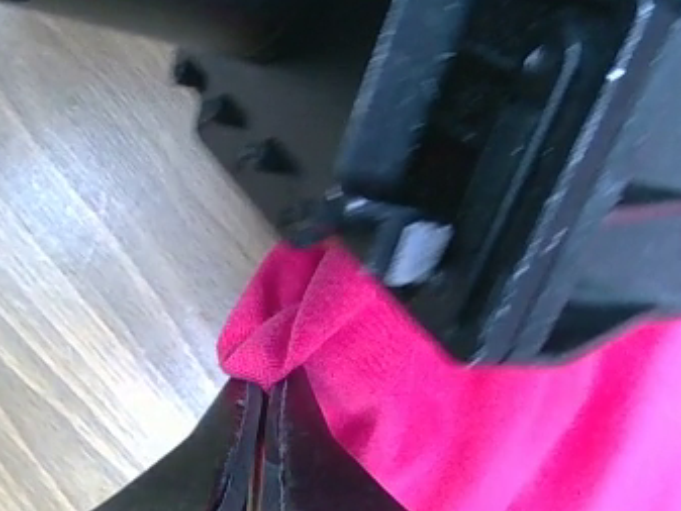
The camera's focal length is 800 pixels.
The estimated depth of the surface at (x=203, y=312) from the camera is 21.7 centimeters.
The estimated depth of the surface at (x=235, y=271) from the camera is 21.6 centimeters.
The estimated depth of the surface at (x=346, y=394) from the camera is 18.8 centimeters.
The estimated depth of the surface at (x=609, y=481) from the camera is 21.0 centimeters.
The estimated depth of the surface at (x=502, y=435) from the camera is 20.4 centimeters.
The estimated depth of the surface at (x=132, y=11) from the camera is 9.5 centimeters.
